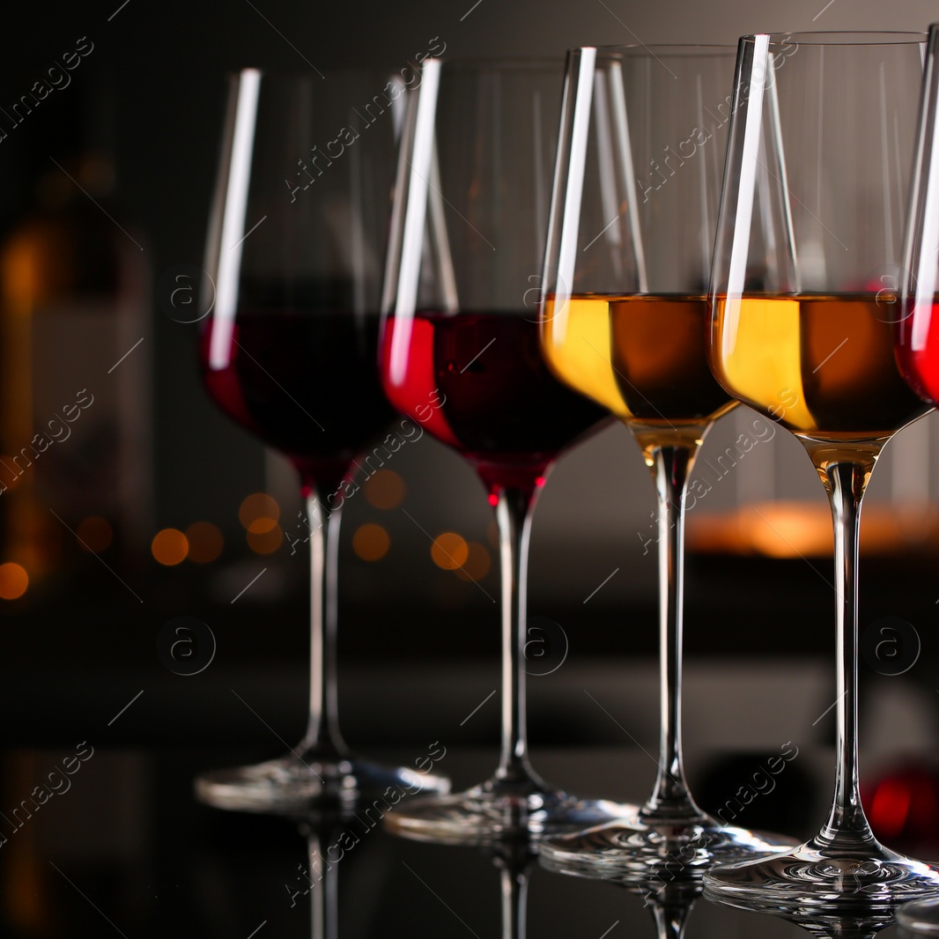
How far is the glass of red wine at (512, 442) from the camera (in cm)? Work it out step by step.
Opposite edges: (507, 58), (517, 841)
Actual size ≈ 22.8 cm
Size in pixels = √((517 - 507)² + (841 - 58)²) = 783 px
Focal length ≈ 3990 px
Distance from the camera = focal length · actual size / size in pixels = 3990 · 22.8 / 783 = 116.2 cm
